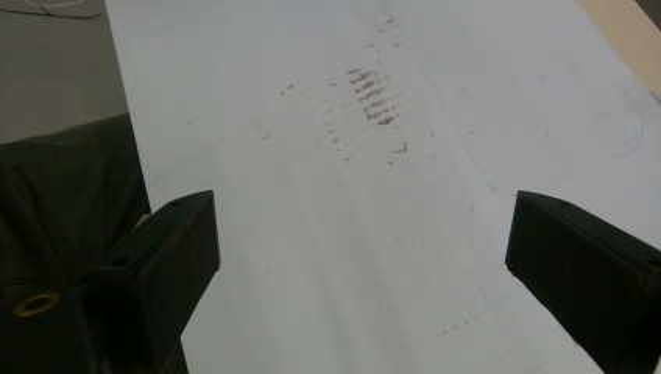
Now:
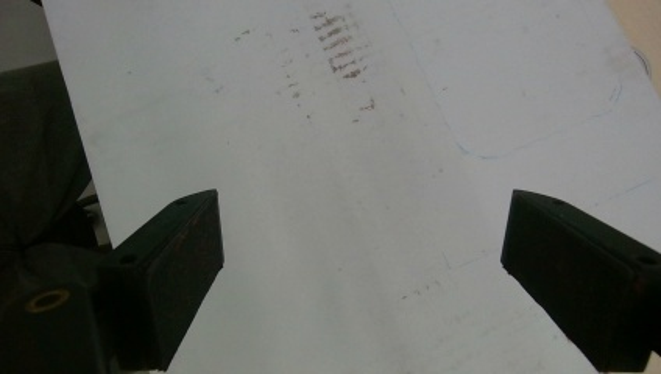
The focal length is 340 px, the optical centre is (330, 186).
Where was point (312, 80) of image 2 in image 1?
[349, 127]
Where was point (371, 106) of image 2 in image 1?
[404, 149]
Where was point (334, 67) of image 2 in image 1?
[369, 115]
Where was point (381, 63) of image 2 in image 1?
[411, 110]
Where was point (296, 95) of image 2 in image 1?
[335, 141]
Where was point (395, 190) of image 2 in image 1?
[430, 227]
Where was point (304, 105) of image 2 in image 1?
[343, 149]
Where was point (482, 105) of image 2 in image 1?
[508, 146]
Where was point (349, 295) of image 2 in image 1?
[390, 329]
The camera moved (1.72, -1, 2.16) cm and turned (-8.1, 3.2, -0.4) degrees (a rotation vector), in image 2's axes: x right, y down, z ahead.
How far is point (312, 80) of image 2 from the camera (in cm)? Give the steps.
Same point in image 1: (349, 127)
Lens distortion: small
With the camera's turn undone = (349, 127) rotated by (8.1, -3.2, 0.4) degrees = (331, 76)
Parallax in x = 331 - 312 = 19 px
Pixels from centre = 331 - 330 = 1 px
Depth = (focal length * move right - pixels from centre * move ahead) / parallax = (340 * 1.72 - 1 * 2.16) / 19 = (584.8 - 2.16) / 19 = 582.64 / 19 = 30.7 cm
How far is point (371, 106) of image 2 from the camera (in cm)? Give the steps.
Same point in image 1: (404, 149)
Lens distortion: small
With the camera's turn undone = (404, 149) rotated by (8.1, -3.2, 0.4) degrees = (386, 100)
Parallax in x = 386 - 371 = 15 px
Pixels from centre = 386 - 330 = 56 px
Depth = (focal length * move right - pixels from centre * move ahead) / parallax = (340 * 1.72 - 56 * 2.16) / 15 = (584.8 - 120.96) / 15 = 463.84 / 15 = 30.9 cm
